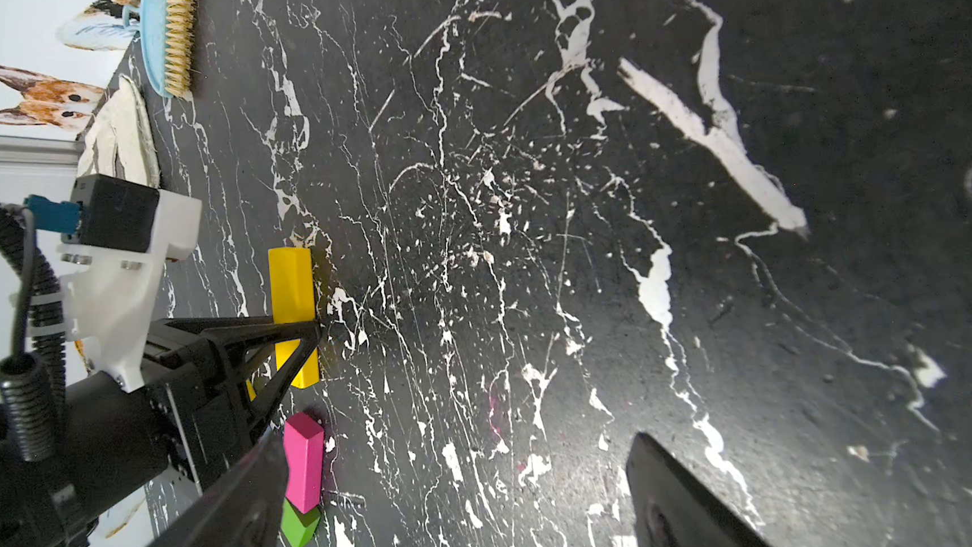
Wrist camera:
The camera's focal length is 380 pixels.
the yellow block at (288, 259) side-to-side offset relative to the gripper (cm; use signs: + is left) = +11.7
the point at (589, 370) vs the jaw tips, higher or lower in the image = higher
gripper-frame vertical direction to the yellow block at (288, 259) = down
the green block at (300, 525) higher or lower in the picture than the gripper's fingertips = lower
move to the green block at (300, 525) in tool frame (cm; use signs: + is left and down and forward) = +12.0, +21.8, +10.0
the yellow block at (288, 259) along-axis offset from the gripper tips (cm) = 15.9
